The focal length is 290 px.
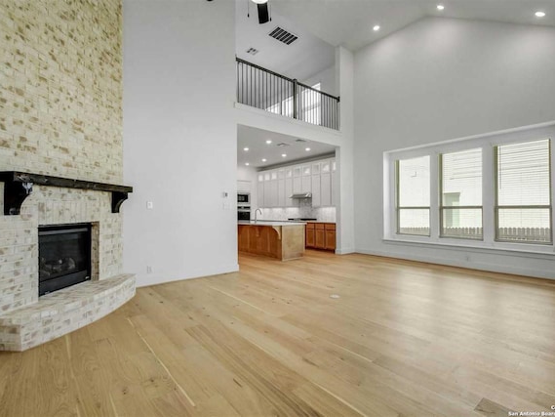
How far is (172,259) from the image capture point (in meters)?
4.56

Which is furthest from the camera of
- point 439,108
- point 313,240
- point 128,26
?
point 313,240

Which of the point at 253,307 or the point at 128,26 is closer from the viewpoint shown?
the point at 253,307

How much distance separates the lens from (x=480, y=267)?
17.6ft

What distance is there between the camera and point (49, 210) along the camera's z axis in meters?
2.92

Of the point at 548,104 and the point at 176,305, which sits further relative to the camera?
the point at 548,104

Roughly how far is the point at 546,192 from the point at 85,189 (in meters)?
6.86

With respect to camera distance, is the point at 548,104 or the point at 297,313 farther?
the point at 548,104

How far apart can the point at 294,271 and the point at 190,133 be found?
3039 millimetres

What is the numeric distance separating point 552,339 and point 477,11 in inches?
212

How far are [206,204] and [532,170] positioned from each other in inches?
222

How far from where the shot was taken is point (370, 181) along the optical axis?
7183 millimetres

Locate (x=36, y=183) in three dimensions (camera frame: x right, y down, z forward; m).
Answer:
(-2.17, -0.23, 2.61)

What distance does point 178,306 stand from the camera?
3409 millimetres

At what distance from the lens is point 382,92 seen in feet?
22.7

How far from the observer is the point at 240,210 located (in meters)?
10.6

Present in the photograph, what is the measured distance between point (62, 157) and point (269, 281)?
313 centimetres

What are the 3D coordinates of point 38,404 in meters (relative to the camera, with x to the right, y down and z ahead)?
(-1.39, 1.14, 1.69)

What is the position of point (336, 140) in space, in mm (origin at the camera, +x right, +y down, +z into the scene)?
(1466, -1706, 7171)

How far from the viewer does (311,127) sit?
6.65 metres

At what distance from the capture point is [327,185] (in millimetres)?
8643

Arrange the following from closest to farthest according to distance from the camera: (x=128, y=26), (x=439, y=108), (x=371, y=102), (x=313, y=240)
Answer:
1. (x=128, y=26)
2. (x=439, y=108)
3. (x=371, y=102)
4. (x=313, y=240)

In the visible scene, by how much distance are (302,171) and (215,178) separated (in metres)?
4.86
